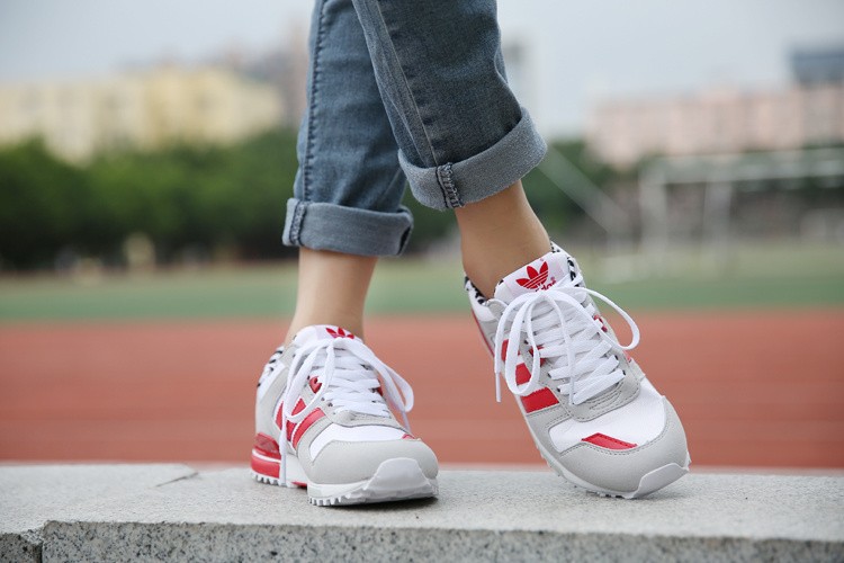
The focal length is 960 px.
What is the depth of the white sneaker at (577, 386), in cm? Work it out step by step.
Edges: (530, 262), (637, 498)
Actual size parallel to the image plane ≈ 25.8 cm
Apparent size = √((637 − 530)² + (498 − 262)²) = 259 px
Depth = focal length × actual size / apparent size = 960 × 25.8 / 259 = 95.6 cm
